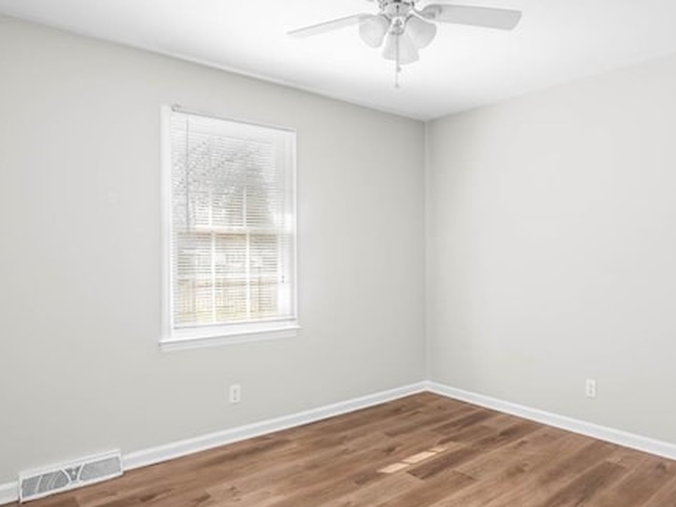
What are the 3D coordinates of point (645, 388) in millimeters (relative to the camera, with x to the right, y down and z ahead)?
(2024, 889, 3049)

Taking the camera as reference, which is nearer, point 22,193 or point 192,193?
point 22,193

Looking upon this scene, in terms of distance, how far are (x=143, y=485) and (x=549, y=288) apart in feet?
9.74

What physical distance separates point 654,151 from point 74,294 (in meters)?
3.63

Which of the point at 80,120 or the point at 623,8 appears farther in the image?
the point at 80,120

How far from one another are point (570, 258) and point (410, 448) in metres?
1.78

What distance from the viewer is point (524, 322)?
3.81 meters

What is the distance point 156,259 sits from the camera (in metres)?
3.28

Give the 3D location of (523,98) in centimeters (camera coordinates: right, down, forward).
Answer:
(148, -124, 382)

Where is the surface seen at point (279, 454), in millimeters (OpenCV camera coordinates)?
(-361, 1302, 3282)

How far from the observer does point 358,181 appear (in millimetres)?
4224

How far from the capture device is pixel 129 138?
10.5ft

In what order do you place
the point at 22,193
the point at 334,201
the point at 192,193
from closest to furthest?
the point at 22,193 < the point at 192,193 < the point at 334,201

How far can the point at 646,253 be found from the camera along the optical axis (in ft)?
9.99

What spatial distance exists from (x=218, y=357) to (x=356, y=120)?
2.20 m

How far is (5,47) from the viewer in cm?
286

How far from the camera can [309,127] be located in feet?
13.0

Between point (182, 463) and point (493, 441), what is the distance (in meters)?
2.02

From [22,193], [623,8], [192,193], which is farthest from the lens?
[192,193]

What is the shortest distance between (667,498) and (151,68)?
12.7 feet

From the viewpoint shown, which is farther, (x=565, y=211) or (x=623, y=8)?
(x=565, y=211)

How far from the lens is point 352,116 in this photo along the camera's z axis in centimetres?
420

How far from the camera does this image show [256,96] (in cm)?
369
